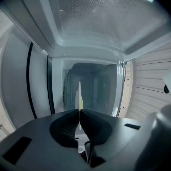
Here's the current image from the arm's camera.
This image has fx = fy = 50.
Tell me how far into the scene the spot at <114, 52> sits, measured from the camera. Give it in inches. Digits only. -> 3.9
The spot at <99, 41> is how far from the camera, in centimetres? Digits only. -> 7.0
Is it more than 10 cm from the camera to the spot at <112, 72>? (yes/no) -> Yes
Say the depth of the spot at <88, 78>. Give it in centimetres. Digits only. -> 37.1
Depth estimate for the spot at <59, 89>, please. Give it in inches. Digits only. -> 4.4
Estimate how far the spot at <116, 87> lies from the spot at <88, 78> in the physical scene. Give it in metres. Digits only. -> 0.237
